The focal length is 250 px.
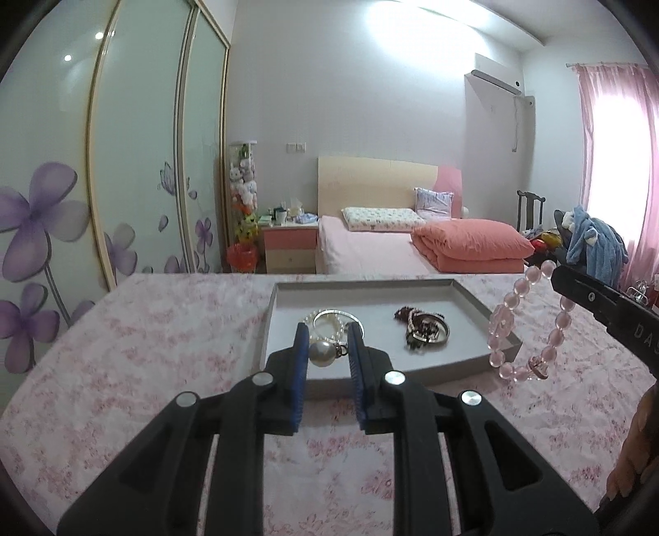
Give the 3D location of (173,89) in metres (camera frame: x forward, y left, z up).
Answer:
(1.001, 0.921, 1.065)

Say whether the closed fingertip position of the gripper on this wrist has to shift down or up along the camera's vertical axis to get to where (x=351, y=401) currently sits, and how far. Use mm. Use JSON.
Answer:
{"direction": "down", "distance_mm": 102}

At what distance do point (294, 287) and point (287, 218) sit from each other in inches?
71.26

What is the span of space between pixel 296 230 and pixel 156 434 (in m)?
2.030

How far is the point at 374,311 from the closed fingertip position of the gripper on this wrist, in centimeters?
27.2

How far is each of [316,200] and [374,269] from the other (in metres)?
1.229

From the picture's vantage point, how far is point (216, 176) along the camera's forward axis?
195.4 cm

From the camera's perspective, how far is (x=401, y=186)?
224.8 centimetres

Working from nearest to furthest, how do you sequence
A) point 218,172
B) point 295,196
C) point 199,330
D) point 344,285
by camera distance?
point 199,330 → point 344,285 → point 218,172 → point 295,196

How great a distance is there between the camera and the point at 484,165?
7.485 feet

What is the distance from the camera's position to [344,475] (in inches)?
6.16

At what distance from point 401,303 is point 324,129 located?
2.119 metres

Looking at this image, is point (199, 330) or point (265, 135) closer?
point (199, 330)

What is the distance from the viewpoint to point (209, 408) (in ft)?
0.216

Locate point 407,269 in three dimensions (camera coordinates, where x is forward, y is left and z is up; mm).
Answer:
(1327, -425, -1)

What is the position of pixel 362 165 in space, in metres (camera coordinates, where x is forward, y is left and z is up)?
(2.163, -0.310, 0.942)

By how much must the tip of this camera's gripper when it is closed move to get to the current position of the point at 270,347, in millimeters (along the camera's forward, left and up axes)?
(167, 72, -63)

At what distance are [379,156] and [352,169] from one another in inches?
11.93

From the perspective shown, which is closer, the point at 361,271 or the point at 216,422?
the point at 216,422

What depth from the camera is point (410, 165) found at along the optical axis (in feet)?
7.202

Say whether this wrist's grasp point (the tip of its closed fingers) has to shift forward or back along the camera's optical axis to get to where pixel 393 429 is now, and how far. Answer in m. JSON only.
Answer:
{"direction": "back", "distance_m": 0.065}

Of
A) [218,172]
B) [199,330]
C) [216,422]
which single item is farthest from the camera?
[218,172]

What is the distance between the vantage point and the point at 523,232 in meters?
2.000

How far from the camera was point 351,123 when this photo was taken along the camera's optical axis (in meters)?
2.052

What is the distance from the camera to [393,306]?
40.7 cm

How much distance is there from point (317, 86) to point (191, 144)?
1272mm
